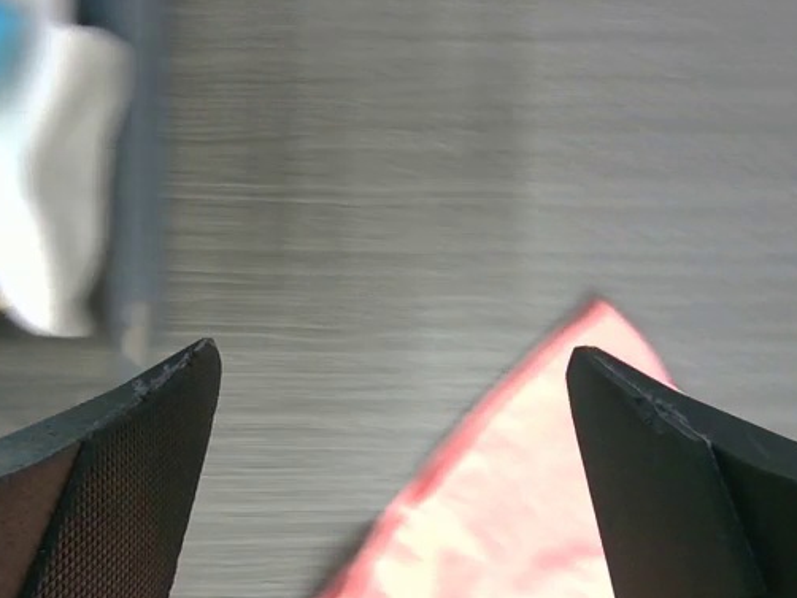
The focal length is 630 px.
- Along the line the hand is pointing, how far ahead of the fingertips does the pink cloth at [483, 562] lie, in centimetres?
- about 1.2 centimeters
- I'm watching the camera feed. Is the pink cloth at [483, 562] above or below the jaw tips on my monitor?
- below
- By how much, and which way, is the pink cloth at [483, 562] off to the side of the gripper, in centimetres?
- right 4.1 centimeters
